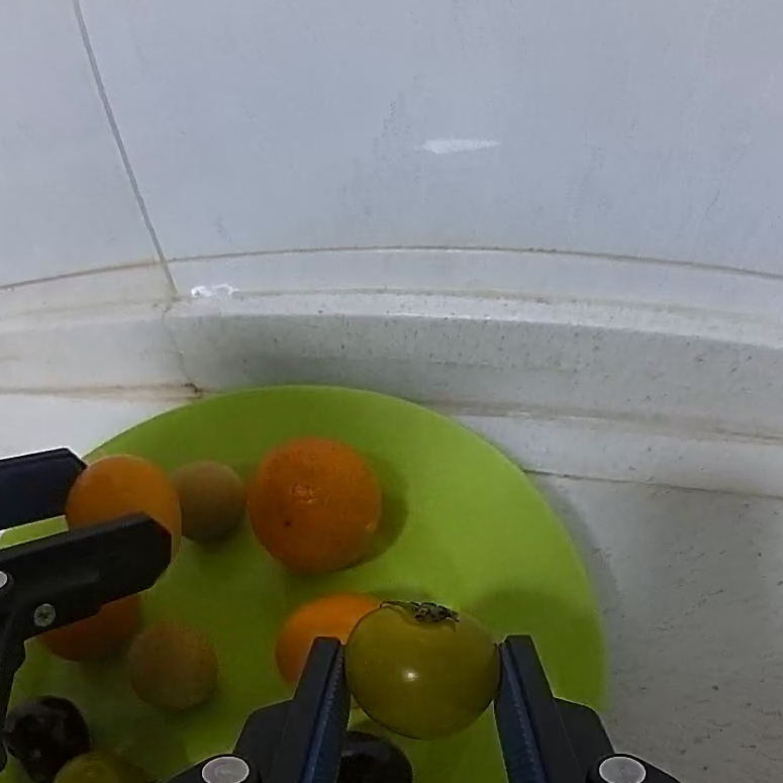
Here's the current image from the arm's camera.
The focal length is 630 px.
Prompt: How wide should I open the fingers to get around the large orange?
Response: 41 millimetres.

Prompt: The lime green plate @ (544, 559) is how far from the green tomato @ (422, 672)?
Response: 76 millimetres.

